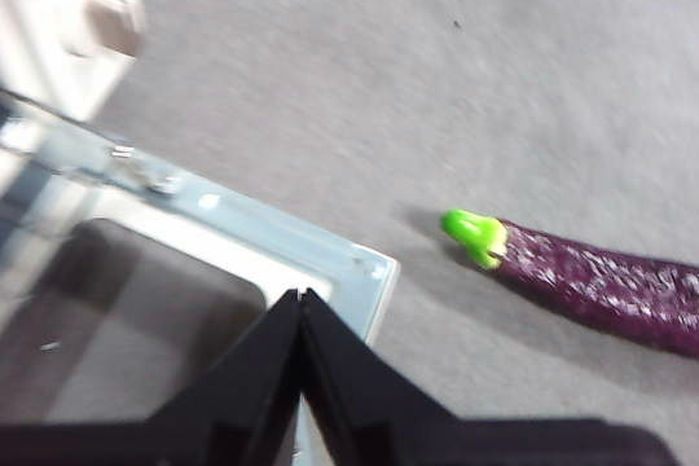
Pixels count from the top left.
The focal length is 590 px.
Give the lateral move that would center the gripper on the dark purple eggplant located at (614, 284).
a) right 145 millimetres
b) left 145 millimetres
Answer:
a
What is the depth gap between the gripper fingertips and the dark purple eggplant located at (614, 284), along the approach direction only?
a) 69 millimetres
b) 18 millimetres
c) 136 millimetres
d) 35 millimetres
Answer:
c
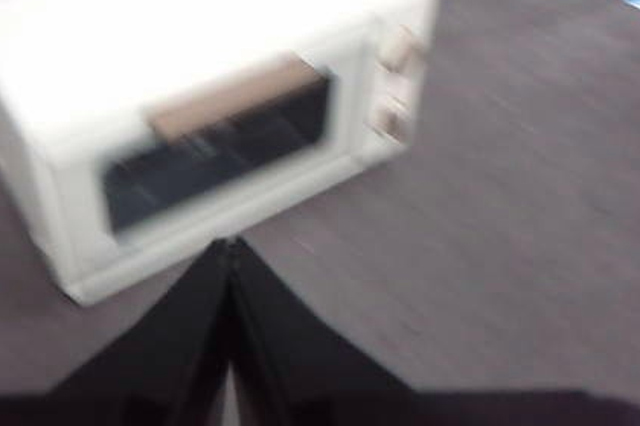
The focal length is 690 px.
Give the lateral move that would center the gripper on the oven located at (186, 15).
a) left 34 millimetres
b) right 34 millimetres
Answer:
a
What is the depth gap between the gripper fingertips and the oven located at (186, 15), along the approach direction only?
a) 285 millimetres
b) 445 millimetres
Answer:
b
